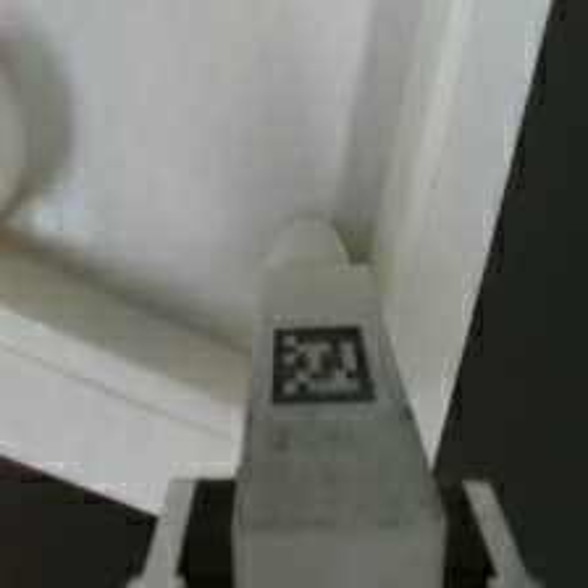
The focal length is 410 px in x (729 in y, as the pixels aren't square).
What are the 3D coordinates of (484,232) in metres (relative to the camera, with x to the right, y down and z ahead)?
(0.056, -0.010, 0.125)

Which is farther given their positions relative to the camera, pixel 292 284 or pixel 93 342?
pixel 93 342

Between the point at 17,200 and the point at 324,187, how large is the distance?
0.340 feet

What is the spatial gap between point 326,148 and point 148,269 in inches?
2.64

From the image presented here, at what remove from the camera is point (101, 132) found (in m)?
0.138

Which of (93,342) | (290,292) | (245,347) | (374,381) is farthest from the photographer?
(245,347)

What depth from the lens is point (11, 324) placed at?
122mm

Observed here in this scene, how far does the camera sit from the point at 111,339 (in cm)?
13.1

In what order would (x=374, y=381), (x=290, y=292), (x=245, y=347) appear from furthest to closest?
(x=245, y=347) → (x=290, y=292) → (x=374, y=381)

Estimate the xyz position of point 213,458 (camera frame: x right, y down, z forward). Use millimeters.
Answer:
(-27, 30, 133)

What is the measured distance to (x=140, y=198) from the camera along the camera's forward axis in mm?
142

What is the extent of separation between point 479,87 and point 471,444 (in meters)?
0.088

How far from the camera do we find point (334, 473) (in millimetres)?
64

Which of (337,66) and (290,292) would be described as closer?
(290,292)

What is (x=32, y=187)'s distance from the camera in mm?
139

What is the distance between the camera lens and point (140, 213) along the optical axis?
0.469 ft

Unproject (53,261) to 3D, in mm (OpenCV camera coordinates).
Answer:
(-84, -5, 143)

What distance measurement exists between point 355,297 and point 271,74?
5.8 centimetres

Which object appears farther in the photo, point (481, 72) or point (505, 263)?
point (505, 263)

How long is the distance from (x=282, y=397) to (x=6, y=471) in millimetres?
138

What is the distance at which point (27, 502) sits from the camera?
0.529 ft

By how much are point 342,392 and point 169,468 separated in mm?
74

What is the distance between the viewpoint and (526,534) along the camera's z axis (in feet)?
0.589
